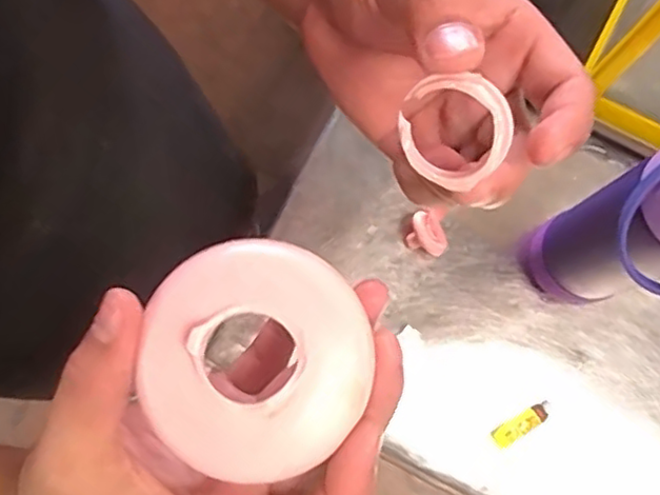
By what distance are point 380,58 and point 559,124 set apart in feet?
0.29

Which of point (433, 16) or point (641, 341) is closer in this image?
point (433, 16)

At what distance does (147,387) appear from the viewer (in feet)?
0.70

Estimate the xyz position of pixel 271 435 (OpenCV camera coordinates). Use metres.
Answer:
(-0.018, 0.058, 0.208)

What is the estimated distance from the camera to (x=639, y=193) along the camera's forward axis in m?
0.42

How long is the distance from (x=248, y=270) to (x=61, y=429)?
3.12 inches

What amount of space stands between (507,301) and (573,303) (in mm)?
56

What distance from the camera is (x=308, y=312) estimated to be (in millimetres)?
215

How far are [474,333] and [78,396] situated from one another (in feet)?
1.45

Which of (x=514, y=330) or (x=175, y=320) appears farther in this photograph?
(x=514, y=330)

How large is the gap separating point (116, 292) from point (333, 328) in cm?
7.0

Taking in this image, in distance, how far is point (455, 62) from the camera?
0.683 feet

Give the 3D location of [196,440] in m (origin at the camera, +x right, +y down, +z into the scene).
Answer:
(-0.042, 0.061, 0.211)

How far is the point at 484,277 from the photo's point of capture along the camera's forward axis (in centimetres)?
62.2

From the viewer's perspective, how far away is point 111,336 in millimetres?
213

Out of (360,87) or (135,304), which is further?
(360,87)

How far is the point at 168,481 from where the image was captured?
0.755 feet

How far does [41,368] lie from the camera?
1.842 feet

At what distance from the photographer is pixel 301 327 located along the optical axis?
214 mm

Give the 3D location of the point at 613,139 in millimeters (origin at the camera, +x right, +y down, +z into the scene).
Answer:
(267, -102, 641)

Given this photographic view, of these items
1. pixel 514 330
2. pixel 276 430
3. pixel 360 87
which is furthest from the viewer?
pixel 514 330

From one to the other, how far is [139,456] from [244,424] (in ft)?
0.15

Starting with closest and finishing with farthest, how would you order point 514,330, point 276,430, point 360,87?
point 276,430, point 360,87, point 514,330
